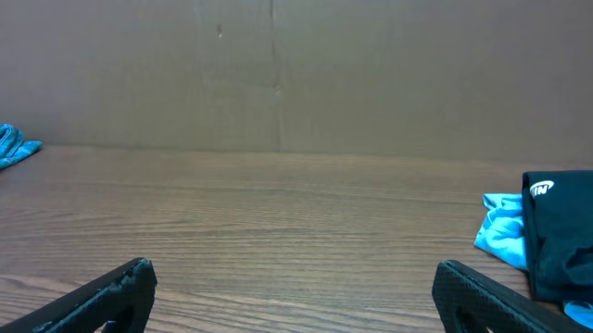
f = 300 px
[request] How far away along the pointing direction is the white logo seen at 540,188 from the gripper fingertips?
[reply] 0.239 meters
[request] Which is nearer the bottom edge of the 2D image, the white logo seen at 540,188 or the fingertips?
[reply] the fingertips
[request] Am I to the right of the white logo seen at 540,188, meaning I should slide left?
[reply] no
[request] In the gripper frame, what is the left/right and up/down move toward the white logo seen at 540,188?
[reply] 0.290 meters to the right; 0.099 meters down
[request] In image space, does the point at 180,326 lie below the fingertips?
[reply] yes
